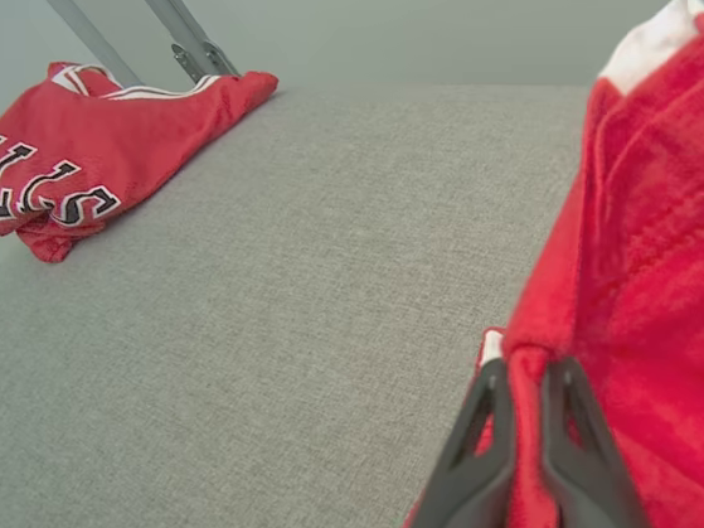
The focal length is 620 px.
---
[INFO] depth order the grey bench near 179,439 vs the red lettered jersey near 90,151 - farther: The red lettered jersey.
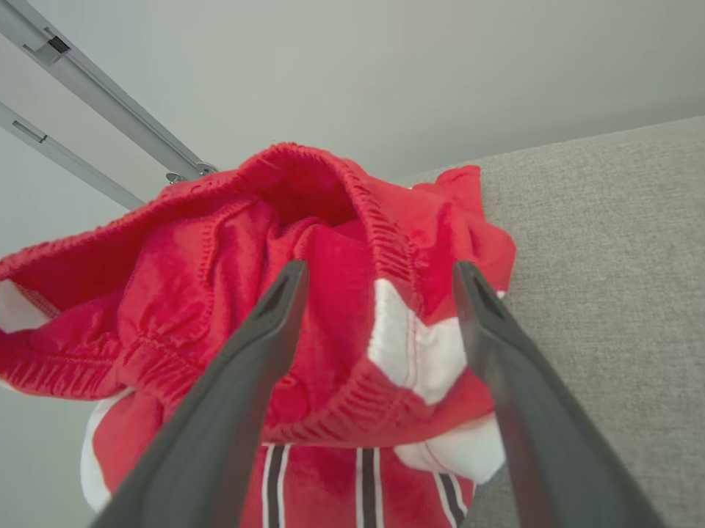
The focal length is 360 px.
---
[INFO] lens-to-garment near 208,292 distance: 0.14 meters.
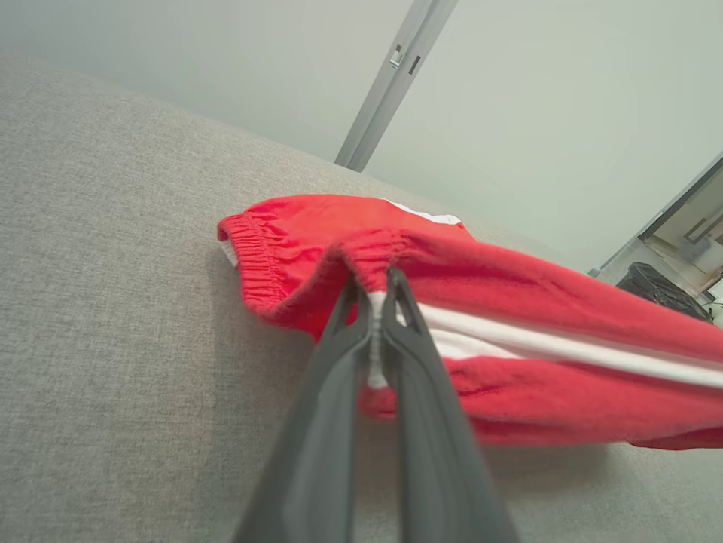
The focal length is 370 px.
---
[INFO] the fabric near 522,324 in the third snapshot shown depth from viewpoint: 0.12 meters.
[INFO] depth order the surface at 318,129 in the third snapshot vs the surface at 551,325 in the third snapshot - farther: The surface at 318,129 in the third snapshot.
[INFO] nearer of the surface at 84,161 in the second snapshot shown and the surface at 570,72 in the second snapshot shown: The surface at 570,72 in the second snapshot shown.
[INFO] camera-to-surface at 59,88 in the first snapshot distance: 0.51 meters.
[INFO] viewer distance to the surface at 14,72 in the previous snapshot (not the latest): 0.44 meters.
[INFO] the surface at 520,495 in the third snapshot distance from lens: 0.22 meters.
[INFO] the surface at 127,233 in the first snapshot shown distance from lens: 0.45 meters.
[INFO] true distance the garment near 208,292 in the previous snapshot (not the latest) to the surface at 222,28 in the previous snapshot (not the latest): 0.42 meters.
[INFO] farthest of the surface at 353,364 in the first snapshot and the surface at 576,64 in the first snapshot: The surface at 576,64 in the first snapshot.
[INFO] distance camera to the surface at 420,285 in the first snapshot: 0.28 meters.
